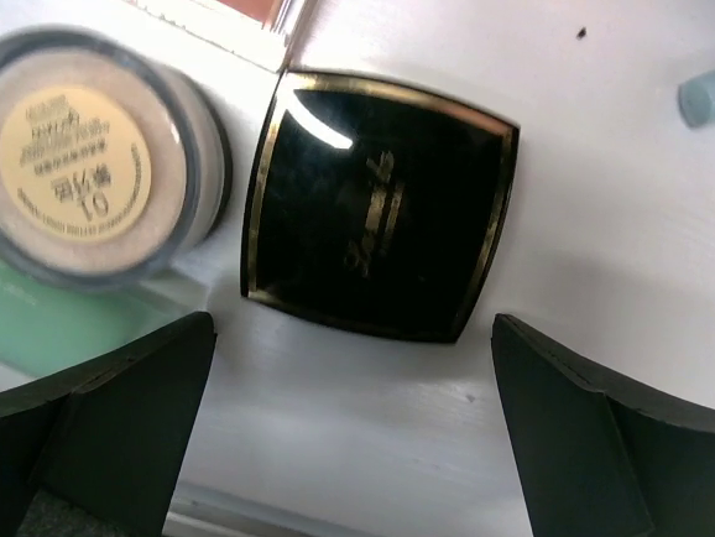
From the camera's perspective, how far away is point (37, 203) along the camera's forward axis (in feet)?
0.391

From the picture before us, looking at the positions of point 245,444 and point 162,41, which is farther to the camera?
point 245,444

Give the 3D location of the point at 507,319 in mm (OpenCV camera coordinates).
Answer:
(42, 14, 136)

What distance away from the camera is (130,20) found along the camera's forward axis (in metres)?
0.131

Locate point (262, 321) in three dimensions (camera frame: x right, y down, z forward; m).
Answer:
(-0.029, 0.016, 0.152)

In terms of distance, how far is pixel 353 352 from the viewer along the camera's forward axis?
153 millimetres

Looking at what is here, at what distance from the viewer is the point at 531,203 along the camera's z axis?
14.1 centimetres

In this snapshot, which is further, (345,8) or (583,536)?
(345,8)

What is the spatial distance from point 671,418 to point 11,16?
0.178 metres

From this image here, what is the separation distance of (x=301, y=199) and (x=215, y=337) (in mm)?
58

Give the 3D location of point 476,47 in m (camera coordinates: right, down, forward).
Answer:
(0.033, -0.060, 0.131)

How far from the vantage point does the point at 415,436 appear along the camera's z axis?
0.160 m

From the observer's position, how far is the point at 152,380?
11.1 centimetres

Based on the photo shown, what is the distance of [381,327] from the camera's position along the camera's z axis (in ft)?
0.434

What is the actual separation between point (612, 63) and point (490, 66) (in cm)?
3.4

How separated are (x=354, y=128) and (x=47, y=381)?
0.279ft

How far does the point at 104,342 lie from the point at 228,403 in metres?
0.042

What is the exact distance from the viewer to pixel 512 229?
0.142 meters

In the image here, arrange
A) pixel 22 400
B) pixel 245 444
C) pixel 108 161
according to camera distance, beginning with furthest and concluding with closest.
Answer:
pixel 245 444
pixel 108 161
pixel 22 400

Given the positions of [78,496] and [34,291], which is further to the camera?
[34,291]

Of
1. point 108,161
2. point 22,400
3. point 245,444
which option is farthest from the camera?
point 245,444

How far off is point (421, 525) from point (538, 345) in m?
0.094

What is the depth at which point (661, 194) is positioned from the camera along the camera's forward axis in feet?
0.455
